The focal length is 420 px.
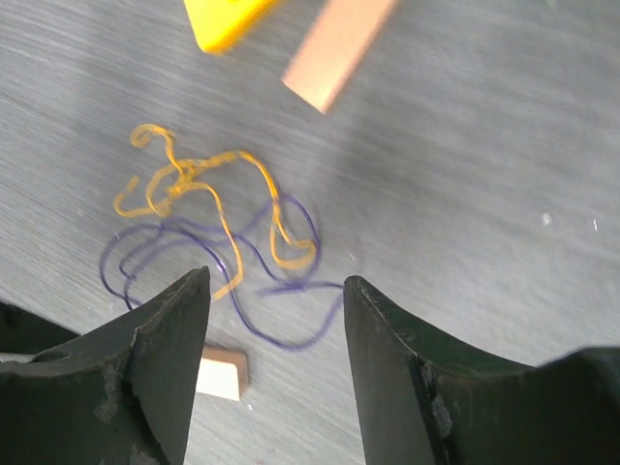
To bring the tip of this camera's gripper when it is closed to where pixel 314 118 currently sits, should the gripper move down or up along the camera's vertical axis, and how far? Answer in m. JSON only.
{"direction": "up", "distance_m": 0.076}

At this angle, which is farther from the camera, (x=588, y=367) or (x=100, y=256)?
(x=100, y=256)

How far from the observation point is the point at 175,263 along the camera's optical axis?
0.265 meters

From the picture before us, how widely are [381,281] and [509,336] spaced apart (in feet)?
0.219

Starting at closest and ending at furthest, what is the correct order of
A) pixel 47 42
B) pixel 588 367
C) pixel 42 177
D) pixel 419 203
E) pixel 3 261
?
pixel 588 367
pixel 419 203
pixel 47 42
pixel 42 177
pixel 3 261

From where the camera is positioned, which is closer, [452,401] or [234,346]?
[452,401]

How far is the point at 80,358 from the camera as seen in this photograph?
0.224 ft

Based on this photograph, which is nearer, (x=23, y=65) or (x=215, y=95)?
(x=215, y=95)

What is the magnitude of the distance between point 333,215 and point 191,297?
118 mm

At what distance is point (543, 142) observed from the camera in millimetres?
189

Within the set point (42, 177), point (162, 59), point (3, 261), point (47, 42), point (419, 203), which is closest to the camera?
point (419, 203)

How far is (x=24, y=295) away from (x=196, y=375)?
271 mm

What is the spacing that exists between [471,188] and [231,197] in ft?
0.420

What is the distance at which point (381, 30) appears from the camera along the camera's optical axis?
0.197 meters

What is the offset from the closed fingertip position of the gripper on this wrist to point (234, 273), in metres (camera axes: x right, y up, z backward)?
(-0.033, -0.008, -0.104)

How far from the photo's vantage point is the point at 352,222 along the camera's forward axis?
8.79 inches

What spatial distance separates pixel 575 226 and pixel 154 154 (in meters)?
0.226

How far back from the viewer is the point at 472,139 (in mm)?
197

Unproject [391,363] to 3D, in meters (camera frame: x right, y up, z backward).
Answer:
(0.017, -0.027, -0.088)

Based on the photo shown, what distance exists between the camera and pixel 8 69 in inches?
10.72

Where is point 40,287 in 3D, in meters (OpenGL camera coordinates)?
(-0.211, -0.043, -0.312)

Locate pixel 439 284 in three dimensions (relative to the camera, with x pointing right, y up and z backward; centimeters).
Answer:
(6.5, -2.6, -21.7)

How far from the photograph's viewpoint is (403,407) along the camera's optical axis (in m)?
0.080

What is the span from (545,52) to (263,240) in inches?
6.32

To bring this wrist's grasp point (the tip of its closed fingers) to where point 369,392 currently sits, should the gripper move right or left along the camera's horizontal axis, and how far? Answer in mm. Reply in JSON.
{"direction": "right", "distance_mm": 28}

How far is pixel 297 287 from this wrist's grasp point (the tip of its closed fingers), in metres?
0.094

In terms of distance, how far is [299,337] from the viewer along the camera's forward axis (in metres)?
0.249
